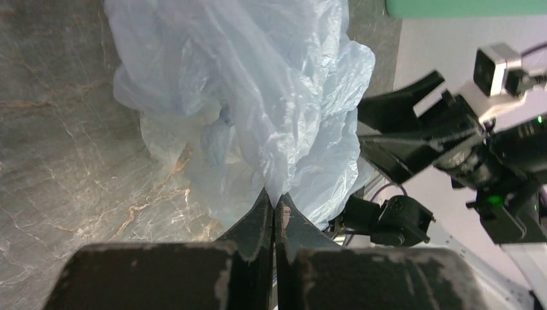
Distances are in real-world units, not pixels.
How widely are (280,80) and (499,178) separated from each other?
336mm

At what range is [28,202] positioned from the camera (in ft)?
0.505

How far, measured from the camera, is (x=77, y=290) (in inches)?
1.18

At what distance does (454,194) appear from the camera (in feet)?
2.333

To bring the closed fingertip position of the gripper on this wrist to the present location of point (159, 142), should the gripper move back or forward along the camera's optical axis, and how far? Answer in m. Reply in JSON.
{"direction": "forward", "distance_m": 0.060}

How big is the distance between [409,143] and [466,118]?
5.5 cm

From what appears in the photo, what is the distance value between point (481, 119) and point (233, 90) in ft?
0.906

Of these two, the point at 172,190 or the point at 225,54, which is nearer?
the point at 225,54

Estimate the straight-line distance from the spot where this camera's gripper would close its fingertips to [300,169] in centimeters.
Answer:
2.7

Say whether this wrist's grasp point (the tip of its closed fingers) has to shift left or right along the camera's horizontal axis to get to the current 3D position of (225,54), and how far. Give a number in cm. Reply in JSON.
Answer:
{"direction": "left", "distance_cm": 2.2}

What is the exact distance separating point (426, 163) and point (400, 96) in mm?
94

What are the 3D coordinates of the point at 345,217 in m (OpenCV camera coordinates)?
(0.128, 0.116, 0.528)

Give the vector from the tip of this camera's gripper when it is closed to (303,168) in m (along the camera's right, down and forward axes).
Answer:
(0.017, -0.011, 0.020)

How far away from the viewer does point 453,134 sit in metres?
0.266

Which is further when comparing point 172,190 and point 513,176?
point 513,176

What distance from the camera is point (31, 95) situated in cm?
14.6

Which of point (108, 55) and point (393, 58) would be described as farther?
point (393, 58)

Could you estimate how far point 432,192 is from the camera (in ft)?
2.436

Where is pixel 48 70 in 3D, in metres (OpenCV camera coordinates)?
(-0.125, -0.046, 0.150)

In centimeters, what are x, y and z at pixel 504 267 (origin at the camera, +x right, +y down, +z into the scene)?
(37.7, 18.4, 45.8)

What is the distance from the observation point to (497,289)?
435 millimetres

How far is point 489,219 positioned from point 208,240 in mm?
337

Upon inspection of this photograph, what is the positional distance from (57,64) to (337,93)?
0.160 m

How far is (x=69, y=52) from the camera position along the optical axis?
0.511 ft

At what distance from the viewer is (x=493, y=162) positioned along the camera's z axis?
322mm

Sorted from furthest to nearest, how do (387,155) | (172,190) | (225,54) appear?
(387,155) > (172,190) > (225,54)

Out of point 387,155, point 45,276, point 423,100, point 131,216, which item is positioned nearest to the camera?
point 45,276
